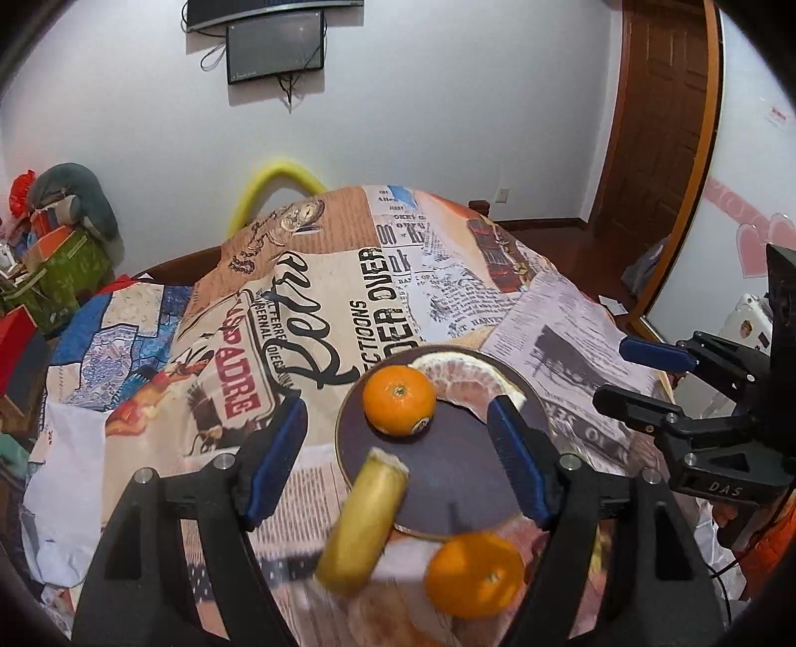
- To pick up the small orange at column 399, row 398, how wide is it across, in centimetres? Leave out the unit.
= 6.1
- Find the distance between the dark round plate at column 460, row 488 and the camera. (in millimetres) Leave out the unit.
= 225
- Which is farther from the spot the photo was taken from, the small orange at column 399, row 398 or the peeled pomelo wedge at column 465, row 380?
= peeled pomelo wedge
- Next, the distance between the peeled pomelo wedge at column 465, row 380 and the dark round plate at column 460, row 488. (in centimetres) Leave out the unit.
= 10.2
